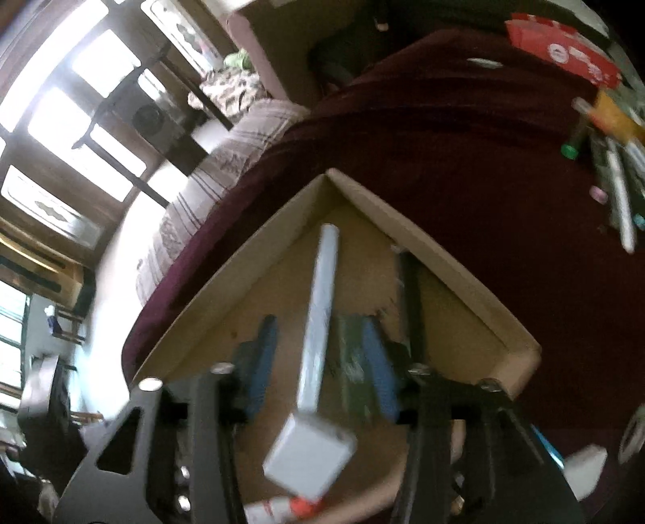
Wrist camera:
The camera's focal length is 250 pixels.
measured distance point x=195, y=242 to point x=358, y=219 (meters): 0.187
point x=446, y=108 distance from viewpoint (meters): 0.205
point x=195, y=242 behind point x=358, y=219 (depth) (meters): 0.063
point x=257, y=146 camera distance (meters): 0.548
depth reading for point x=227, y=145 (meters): 0.631
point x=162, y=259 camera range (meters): 0.592
